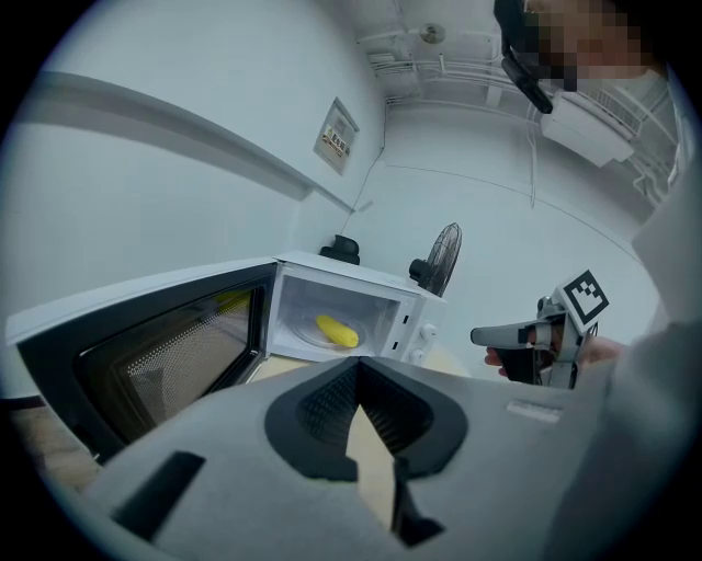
Operator: Give the pixel coordinates of the corn.
Robot: (337, 329)
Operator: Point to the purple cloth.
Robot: Not in the image.
Operator: What distance is point (403, 190) from the camera at? A rough figure will do. Don't use digits.
Robot: One hundred sixty-four centimetres.
Operator: What depth would a depth sensor at the camera report for point (404, 162)? A rough figure will do. Don't use digits.
Robot: One hundred sixty-two centimetres.
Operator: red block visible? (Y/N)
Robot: N.
